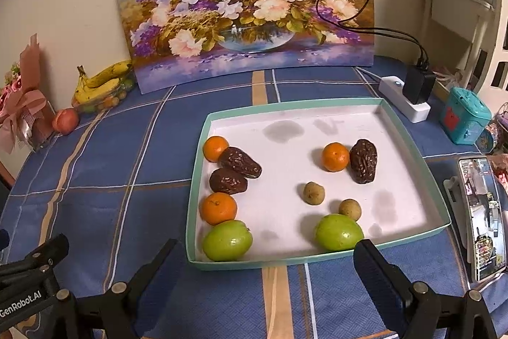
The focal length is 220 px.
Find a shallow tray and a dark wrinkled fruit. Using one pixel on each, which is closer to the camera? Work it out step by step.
Shallow tray: at (285, 136), depth ≈ 31.9 cm
Dark wrinkled fruit: at (233, 158), depth ≈ 26.9 cm
Depths: 26.9 < 31.9
Closer to the camera: dark wrinkled fruit
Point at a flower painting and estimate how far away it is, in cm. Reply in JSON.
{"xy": [207, 4], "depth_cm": 34.9}
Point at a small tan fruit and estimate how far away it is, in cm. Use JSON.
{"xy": [350, 208], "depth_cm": 21.8}
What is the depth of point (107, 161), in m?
0.335
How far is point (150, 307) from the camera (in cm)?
6.7
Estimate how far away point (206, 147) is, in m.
0.286
